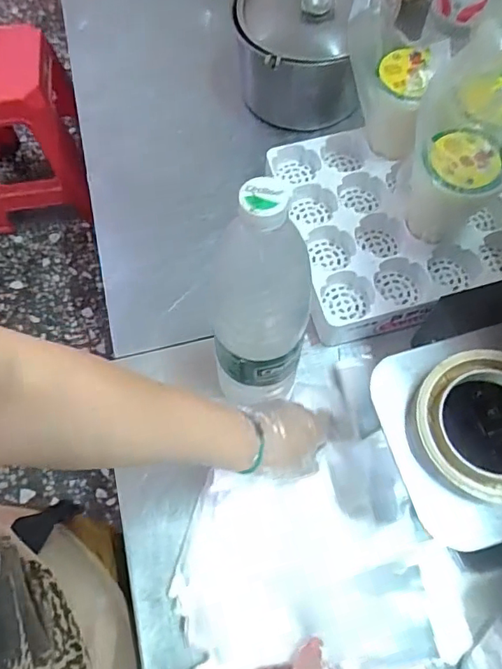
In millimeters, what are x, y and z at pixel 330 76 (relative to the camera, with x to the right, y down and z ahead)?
(107, -344, 675)

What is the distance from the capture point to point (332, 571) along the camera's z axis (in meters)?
0.511

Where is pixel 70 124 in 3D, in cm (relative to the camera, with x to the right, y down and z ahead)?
(-62.1, -72.2, 174.1)

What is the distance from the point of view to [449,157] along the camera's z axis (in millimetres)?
527

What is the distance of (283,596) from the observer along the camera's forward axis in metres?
0.505

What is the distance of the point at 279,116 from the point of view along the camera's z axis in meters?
0.768

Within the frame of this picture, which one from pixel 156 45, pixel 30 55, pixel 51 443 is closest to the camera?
pixel 51 443

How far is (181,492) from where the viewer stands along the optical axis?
0.558 m

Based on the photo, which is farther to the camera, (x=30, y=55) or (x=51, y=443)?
(x=30, y=55)

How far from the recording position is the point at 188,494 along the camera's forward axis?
557 millimetres

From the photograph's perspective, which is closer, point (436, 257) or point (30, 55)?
point (436, 257)

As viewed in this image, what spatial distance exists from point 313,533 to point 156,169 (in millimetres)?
578

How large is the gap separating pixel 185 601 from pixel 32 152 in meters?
1.643

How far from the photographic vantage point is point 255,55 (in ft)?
2.221

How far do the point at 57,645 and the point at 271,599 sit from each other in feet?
0.753

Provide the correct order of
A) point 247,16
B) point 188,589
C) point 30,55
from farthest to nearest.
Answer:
1. point 30,55
2. point 247,16
3. point 188,589

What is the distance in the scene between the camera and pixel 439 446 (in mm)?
412

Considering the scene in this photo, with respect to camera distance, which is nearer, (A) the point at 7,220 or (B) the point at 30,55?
(B) the point at 30,55

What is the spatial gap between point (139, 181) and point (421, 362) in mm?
544

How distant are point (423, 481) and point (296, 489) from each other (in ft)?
0.555

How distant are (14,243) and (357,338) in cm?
134.9

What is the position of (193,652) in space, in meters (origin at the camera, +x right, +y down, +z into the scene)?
(-0.057, 0.314, 0.501)

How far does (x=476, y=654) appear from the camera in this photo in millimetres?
488
